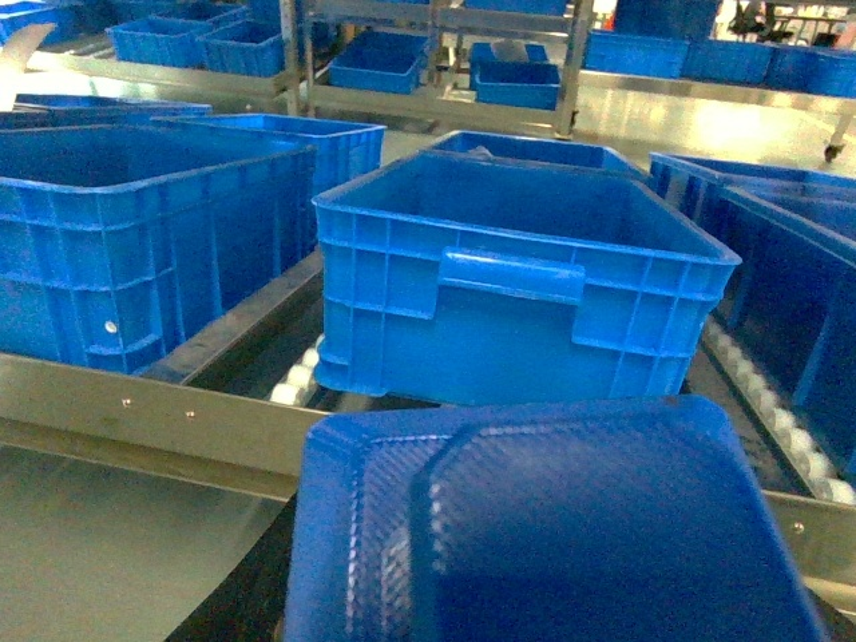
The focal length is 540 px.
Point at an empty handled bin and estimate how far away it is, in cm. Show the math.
Location: (516, 288)
Edges: (325, 266), (714, 304)
Apparent size = sqrt((714 - 325)^2 + (304 - 266)^2) = 391 px
True size: about 29.4 cm
Depth = focal length * true size / apparent size = 540 * 29.4 / 391 = 40.6 cm
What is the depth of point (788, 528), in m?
0.40
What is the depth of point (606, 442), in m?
0.08
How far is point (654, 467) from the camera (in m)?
0.08
